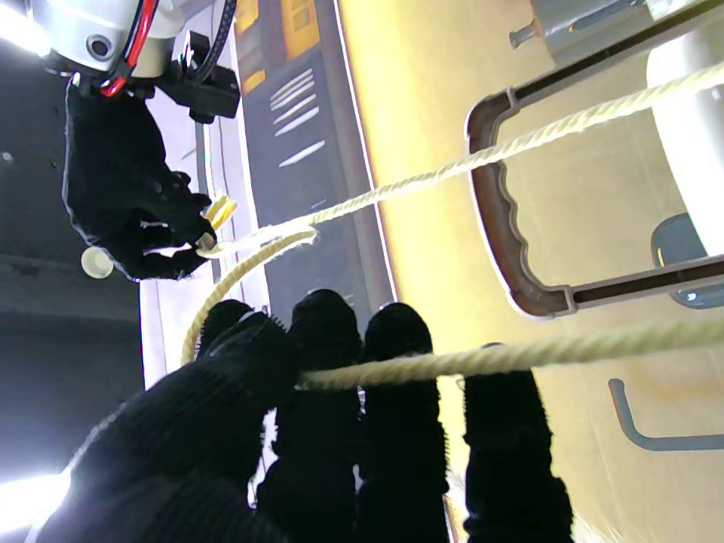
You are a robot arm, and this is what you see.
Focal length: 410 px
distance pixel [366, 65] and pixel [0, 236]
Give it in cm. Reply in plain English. Roughly 178.6cm in a straight line.
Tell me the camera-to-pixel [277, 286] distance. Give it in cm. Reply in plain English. I'd say 59.3cm.
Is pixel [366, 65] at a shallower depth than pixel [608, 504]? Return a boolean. false
